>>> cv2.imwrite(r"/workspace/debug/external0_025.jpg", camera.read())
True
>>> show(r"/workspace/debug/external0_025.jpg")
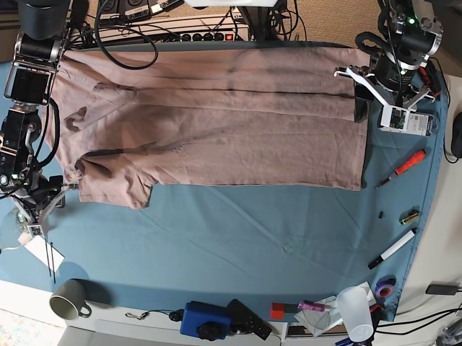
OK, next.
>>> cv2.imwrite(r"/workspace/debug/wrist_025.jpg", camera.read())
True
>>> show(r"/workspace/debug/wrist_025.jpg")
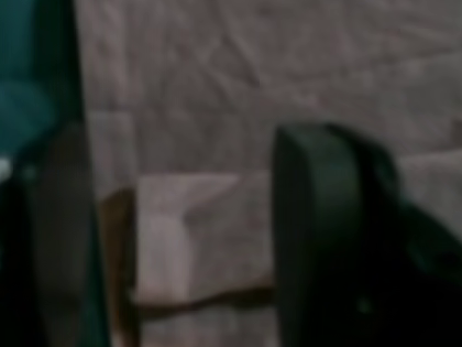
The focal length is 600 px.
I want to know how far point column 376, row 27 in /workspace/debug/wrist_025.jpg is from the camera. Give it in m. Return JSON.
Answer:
{"answer_m": 0.24}
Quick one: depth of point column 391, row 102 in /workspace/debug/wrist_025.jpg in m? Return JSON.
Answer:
{"answer_m": 0.23}
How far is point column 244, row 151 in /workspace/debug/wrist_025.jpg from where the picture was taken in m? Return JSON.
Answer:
{"answer_m": 0.23}
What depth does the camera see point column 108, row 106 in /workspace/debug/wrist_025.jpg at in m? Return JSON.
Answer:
{"answer_m": 0.23}
